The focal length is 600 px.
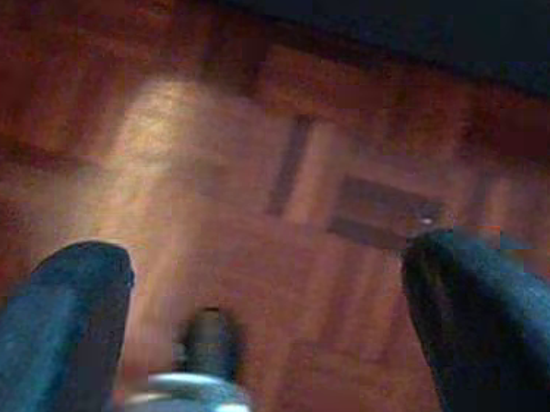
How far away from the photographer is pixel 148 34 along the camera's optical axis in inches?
27.84

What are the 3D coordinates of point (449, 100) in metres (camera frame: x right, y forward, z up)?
(0.206, 0.714, 0.125)

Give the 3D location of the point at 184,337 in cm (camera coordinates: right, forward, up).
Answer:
(-10.4, 66.9, -15.0)

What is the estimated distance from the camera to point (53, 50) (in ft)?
2.299

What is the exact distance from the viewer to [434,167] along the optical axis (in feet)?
2.317

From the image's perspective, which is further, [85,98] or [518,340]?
[85,98]

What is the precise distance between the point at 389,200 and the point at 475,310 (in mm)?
631

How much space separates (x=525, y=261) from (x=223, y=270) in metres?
0.355

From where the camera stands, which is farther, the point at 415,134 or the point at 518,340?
the point at 415,134

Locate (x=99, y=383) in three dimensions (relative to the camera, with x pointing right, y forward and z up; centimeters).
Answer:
(-2.4, 7.9, -2.4)

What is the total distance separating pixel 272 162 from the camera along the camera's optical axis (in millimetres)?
697

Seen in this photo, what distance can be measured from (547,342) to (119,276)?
5.9 cm

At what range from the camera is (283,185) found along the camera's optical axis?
27.33 inches

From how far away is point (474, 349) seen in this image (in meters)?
0.078

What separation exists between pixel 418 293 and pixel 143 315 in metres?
0.608

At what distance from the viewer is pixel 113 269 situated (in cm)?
8.7

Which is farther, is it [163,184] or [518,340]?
[163,184]

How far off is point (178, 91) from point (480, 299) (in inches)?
25.83

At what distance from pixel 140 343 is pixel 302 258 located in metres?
0.209

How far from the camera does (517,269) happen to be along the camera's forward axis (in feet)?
0.256

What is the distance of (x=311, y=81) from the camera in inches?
27.88
